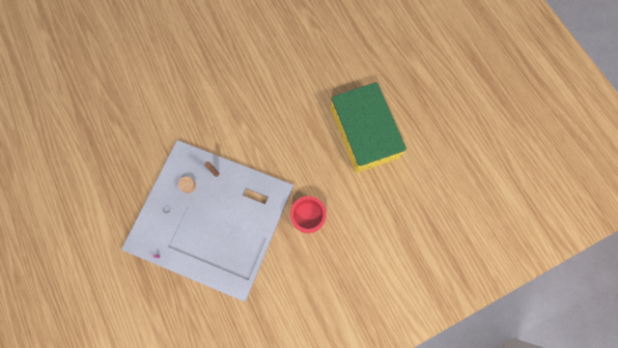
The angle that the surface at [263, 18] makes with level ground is 0°.
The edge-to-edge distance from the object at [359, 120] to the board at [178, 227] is 7.6 cm.
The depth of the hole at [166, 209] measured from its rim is 0.4 cm.
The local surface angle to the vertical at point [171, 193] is 90°.
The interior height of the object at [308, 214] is 2.0 cm.
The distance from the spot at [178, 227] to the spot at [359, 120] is 24.5 cm.
